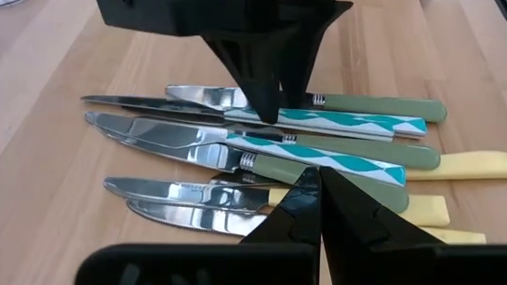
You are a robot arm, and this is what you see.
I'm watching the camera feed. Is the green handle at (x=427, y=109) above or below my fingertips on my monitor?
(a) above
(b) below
a

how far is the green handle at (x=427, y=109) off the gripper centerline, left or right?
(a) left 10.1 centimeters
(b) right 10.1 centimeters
b

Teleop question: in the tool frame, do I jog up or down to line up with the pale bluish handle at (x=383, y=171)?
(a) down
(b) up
a

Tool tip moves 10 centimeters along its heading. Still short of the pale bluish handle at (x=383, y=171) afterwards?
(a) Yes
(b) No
b

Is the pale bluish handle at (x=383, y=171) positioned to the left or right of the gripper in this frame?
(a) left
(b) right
b

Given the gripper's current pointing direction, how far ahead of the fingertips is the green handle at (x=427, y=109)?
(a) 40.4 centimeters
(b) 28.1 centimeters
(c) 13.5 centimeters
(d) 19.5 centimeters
c

